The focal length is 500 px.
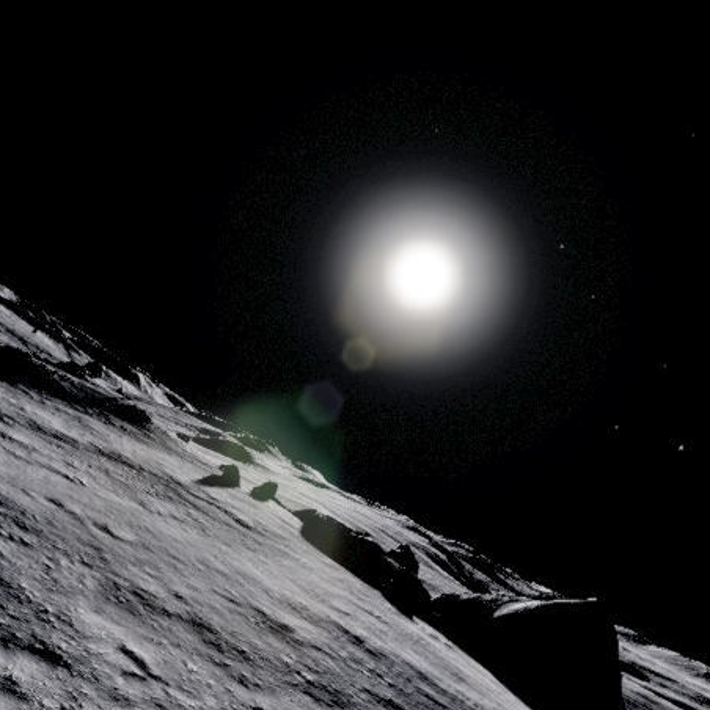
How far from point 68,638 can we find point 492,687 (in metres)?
18.2

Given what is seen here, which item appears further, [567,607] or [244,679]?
[567,607]

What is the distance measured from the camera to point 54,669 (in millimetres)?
6542

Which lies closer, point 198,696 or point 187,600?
point 198,696

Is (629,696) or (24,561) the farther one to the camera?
(629,696)

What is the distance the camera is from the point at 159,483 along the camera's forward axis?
24293 millimetres

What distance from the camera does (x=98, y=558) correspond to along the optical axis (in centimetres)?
1129

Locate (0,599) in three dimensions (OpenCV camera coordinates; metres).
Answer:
(-5.57, 3.87, 7.58)

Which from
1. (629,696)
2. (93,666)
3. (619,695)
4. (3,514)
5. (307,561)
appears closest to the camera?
(93,666)

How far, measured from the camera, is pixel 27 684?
6.01 meters

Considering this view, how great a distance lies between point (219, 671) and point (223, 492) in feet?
74.7

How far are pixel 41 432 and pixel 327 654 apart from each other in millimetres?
17485

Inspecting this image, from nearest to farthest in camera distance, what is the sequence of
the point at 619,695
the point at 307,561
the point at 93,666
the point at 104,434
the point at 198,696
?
the point at 93,666 → the point at 198,696 → the point at 307,561 → the point at 619,695 → the point at 104,434

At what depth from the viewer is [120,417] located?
40.2m

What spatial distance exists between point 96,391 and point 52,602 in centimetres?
3908

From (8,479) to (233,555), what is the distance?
25.1 ft

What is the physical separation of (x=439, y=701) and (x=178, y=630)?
8083 mm

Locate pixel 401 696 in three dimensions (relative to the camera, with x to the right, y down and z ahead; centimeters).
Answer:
(115, 867, 1231)

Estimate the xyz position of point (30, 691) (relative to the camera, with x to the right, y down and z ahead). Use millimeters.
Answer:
(-4001, 4177, 5901)

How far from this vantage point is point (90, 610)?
28.5ft

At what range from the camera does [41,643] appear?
6.99 meters

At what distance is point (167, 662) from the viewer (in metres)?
8.27

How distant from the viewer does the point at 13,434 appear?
64.0 feet
